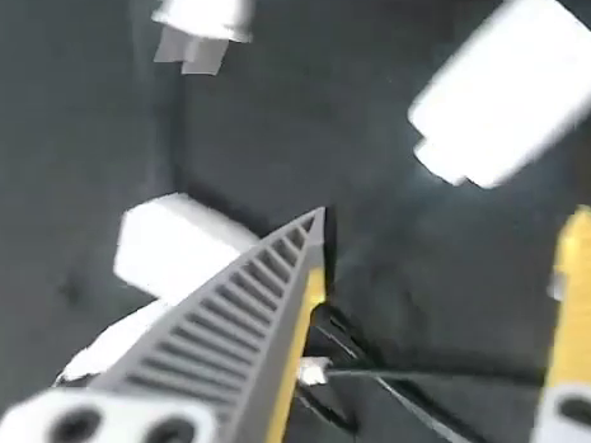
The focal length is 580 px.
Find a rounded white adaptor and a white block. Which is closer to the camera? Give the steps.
Rounded white adaptor: at (519, 88), depth ≈ 15.9 cm
White block: at (174, 245), depth ≈ 20.7 cm
Depths: 15.9 < 20.7
Answer: rounded white adaptor
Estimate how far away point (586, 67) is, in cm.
15.2
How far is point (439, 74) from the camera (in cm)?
17.8
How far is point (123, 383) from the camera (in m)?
0.08
